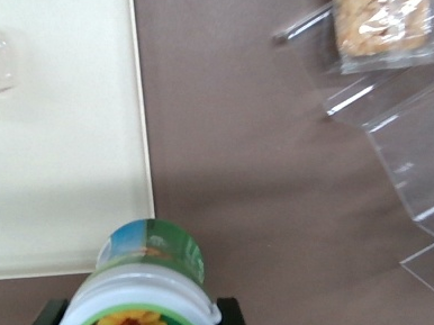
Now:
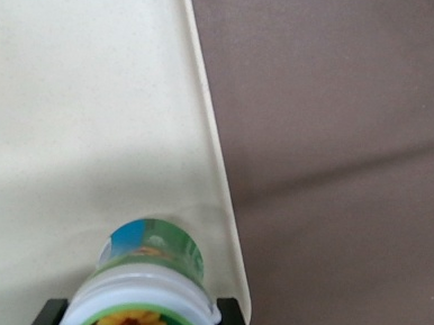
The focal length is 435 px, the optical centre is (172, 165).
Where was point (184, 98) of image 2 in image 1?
[130, 107]
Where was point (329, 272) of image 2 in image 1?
[208, 223]
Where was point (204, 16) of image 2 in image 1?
[147, 60]
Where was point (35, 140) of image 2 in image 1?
[38, 120]
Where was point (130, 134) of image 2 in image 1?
[96, 124]
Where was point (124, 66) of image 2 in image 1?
[96, 84]
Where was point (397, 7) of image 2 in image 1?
[260, 69]
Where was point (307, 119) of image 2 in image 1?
[202, 128]
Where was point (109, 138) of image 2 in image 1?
[83, 125]
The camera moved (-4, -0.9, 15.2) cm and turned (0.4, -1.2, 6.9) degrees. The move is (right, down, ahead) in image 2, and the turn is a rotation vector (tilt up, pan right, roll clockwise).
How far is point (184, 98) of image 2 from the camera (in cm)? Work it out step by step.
Same point in image 1: (130, 107)
Lens distortion: small
With the camera's turn undone = (130, 107) rotated by (-0.4, 1.2, -6.9) degrees = (133, 115)
Disparity in x = 133 − 184 = -51 px
Pixels from centre = 133 − 172 = -39 px
Depth = (focal length × move right − pixels from centre × move ahead) ÷ disparity = (435 × (-4) − (-39) × 15.2) ÷ (-51) = (-1740 − (-592.8)) ÷ (-51) = -1147.2 ÷ (-51) = 22.5 cm
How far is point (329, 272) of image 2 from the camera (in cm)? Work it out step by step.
Same point in image 1: (208, 223)
Lens distortion: small
With the camera's turn undone = (208, 223) rotated by (-0.4, 1.2, -6.9) degrees = (224, 221)
Disparity in x = 224 − 329 = -105 px
Pixels from centre = 224 − 172 = 52 px
Depth = (focal length × move right − pixels from centre × move ahead) ÷ disparity = (435 × (-4) − 52 × 15.2) ÷ (-105) = (-1740 − 790.4) ÷ (-105) = -2530.4 ÷ (-105) = 24.1 cm
